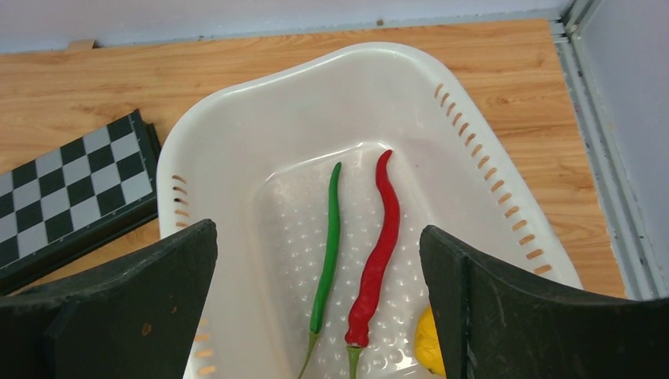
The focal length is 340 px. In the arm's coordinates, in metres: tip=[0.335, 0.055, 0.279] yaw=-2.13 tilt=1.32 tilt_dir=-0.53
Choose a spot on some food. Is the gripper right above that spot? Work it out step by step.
Food: at (426, 343)
Going straight down, the gripper lands at: (354, 300)
Offset right in the image ≈ 0.069 m
Offset up in the image ≈ -0.045 m
Image right, in the arm's axes = (cos(yaw), sin(yaw)) = (cos(-2.13), sin(-2.13)) = (-0.531, -0.848)
Image up, in the arm's axes = (-sin(yaw), cos(yaw)) = (0.848, -0.531)
Move = offset right · image right + offset up · image up = 0.069 · (-0.531, -0.848) + (-0.045) · (0.848, -0.531) = (-0.075, -0.035) m
Goal = tip + move = (0.335, 0.055) + (-0.075, -0.035) = (0.260, 0.020) m
Distance to move = √((-0.075)² + (-0.035)²) = 0.083 m
Lined up (within 0.02 m)? 0.083 ≥ 0.02, so no
